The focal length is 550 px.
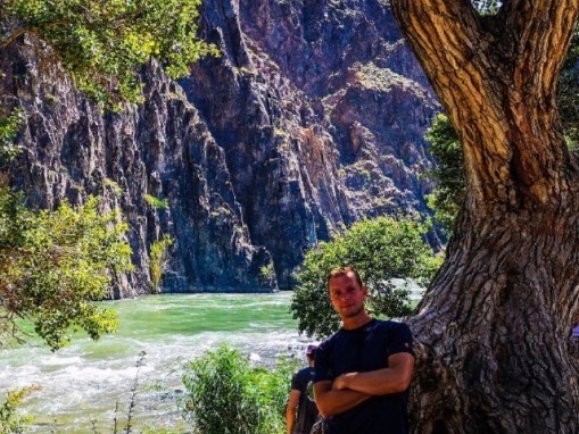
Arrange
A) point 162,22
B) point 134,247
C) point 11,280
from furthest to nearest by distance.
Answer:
point 134,247 → point 162,22 → point 11,280

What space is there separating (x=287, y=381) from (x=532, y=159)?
30.4 ft

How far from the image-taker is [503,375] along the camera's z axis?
3615 millimetres

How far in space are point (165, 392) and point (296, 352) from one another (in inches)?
346

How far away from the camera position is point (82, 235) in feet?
23.2

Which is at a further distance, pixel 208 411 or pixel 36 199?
pixel 36 199

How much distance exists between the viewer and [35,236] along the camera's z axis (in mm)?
6121

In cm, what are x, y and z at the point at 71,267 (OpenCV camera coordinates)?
(-274, 63, 659)

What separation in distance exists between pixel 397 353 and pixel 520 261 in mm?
1379

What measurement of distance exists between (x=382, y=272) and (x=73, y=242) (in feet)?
37.2

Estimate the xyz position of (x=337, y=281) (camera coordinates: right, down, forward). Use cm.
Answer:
(26, 37, 318)

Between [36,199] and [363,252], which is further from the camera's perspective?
[36,199]

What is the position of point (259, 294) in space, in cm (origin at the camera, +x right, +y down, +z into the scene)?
(-413, 1053, 7364)

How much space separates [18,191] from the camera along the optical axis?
624cm

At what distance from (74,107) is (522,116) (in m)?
60.2

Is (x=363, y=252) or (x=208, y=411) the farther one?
(x=363, y=252)

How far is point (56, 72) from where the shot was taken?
7871 mm

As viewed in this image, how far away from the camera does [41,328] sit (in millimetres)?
6484

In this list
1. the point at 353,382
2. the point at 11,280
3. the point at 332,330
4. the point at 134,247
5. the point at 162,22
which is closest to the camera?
the point at 353,382

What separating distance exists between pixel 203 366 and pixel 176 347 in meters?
14.3

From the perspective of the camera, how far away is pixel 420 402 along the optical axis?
338 cm

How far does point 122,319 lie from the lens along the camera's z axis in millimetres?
34258

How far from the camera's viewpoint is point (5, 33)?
7983 mm
